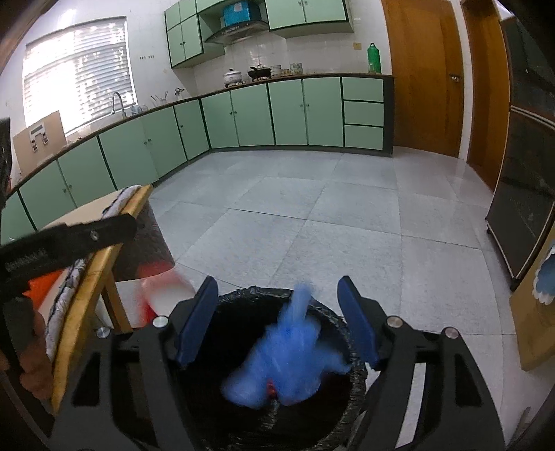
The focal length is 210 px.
Q: If I'm looking through this camera, how far away is pixel <436, 299> in metres? Round it. Number only.
A: 0.6
Q: Please tell me the depth of the L-shaped tabletop @ <312, 75> as seen from the camera. Answer in metres. Round it. Number only.
A: 1.5
Q: What's the distance between the L-shaped tabletop @ <312, 75> and the faucet @ <123, 111> in metres? Round it. Number only.
A: 2.0
Q: What's the depth of the faucet @ <123, 111> in this frame in metres? Round it. Number only.
A: 1.6
